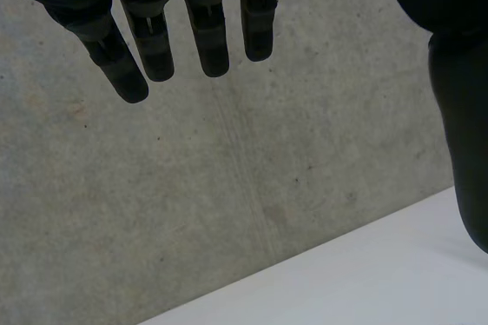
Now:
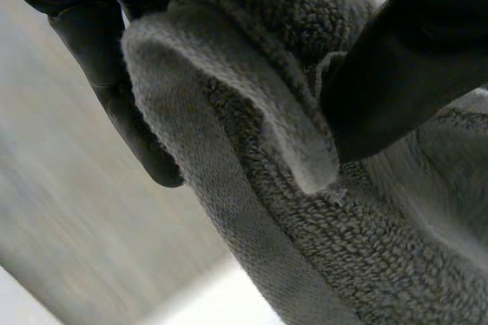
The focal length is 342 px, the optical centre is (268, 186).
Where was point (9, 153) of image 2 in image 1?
out of view
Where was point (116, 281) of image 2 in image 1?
[18, 315]
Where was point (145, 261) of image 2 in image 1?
[54, 301]
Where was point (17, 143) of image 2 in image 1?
out of view
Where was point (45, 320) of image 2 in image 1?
out of view
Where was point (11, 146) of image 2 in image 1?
out of view
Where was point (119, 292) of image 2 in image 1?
out of view
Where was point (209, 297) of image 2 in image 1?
out of view
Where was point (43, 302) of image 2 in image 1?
out of view
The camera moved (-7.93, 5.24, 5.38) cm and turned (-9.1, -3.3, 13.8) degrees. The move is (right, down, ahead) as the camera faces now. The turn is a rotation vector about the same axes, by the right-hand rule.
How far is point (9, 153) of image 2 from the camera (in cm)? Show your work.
In image 1: out of view, so can't triangulate
Estimated depth ~ 51.0 cm
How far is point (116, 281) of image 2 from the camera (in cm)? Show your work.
In image 1: (18, 315)
Lens distortion: small
Corrected for the turn = (18, 315) rotated by (9.1, 3.3, -13.8) degrees = (87, 301)
Disparity in x = 87 - 116 = -29 px
Pixels from centre = 87 - 268 = -181 px
Depth = (focal length * move right - pixels from centre * move ahead) / disparity = (342 * (-7.93) - (-181) * 5.38) / (-29) = (-2712.06 - (-973.78)) / (-29) = -1738.28 / (-29) = 59.9 cm
